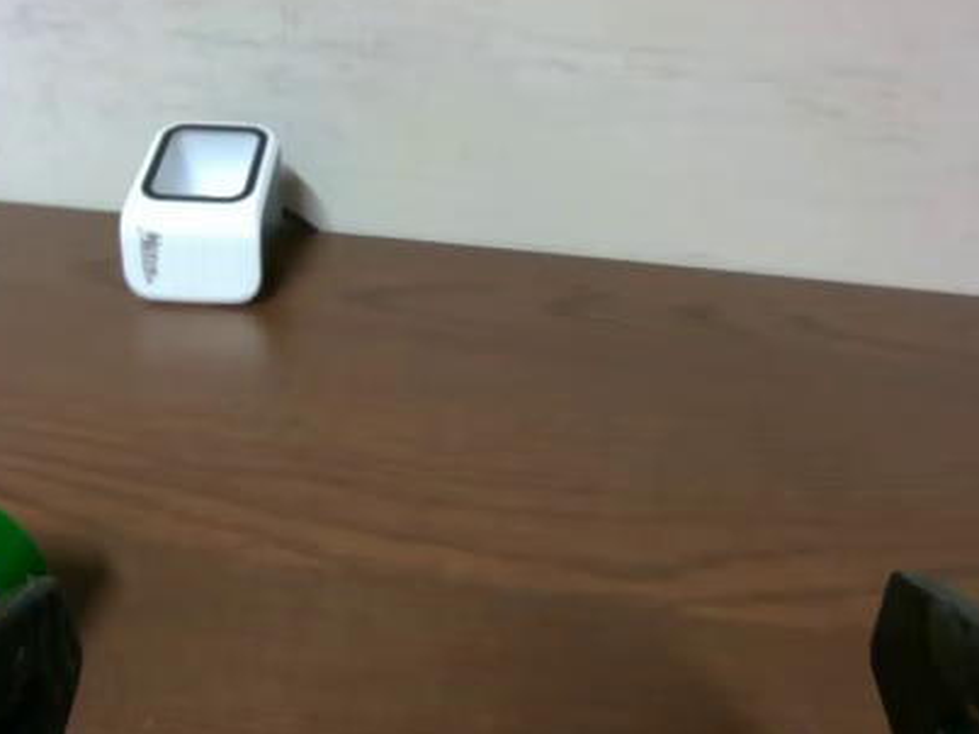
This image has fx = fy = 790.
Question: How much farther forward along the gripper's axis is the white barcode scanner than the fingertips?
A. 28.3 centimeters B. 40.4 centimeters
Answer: B

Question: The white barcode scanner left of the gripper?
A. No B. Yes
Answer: B

